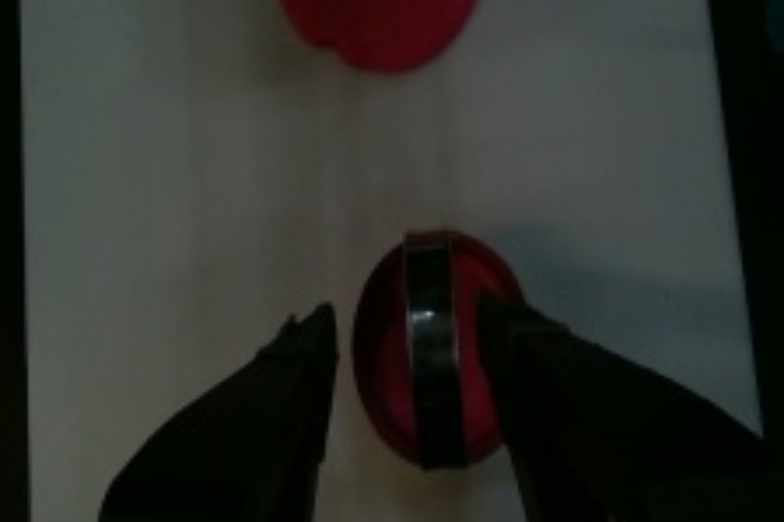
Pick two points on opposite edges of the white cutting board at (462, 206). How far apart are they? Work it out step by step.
Actual span ≈ 27.2 cm
Endpoints: (25, 215), (729, 201)
Apparent span = √((729 - 25)² + (215 - 201)²) = 704 px
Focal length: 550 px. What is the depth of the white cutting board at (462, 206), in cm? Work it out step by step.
Distance from the camera = focal length × actual span / apparent span = 550 × 27.2 / 704 = 21.2 cm
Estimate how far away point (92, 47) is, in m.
0.228
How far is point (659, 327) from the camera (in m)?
0.191
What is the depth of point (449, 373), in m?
0.131
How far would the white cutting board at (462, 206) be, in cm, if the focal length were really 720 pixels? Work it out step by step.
Distance from the camera = focal length × actual span / apparent span = 720 × 27.2 / 704 = 27.8 cm
